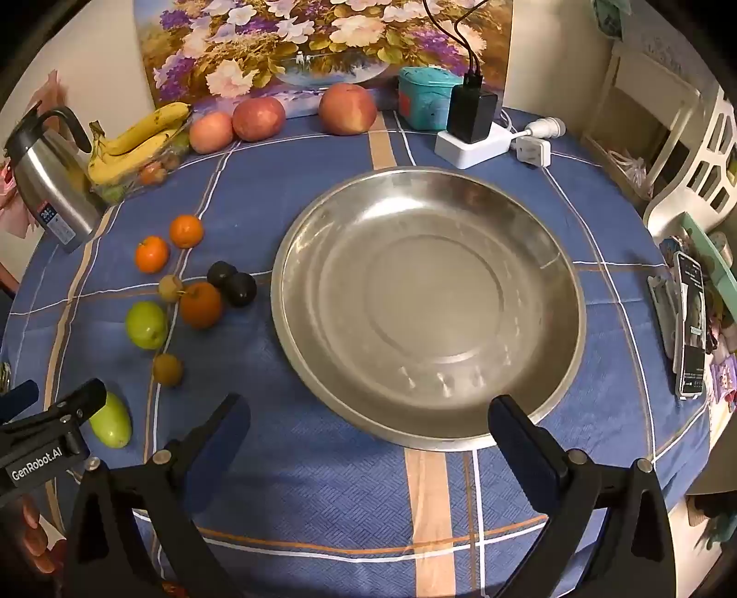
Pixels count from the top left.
The 3D distance between the spot at (391, 416) and the steel plate at (295, 258) comes to 13 centimeters.
Between the spot at (391, 416) and the steel plate at (295, 258), the more distant from the lens is the steel plate at (295, 258).
By my estimate, the spot at (485, 484) is 15 centimeters from the camera.
The distance between the camera and the spot at (208, 369) comes out to 19 centimeters.
The distance between the camera and the spot at (313, 285) comes out to 21 centimeters.
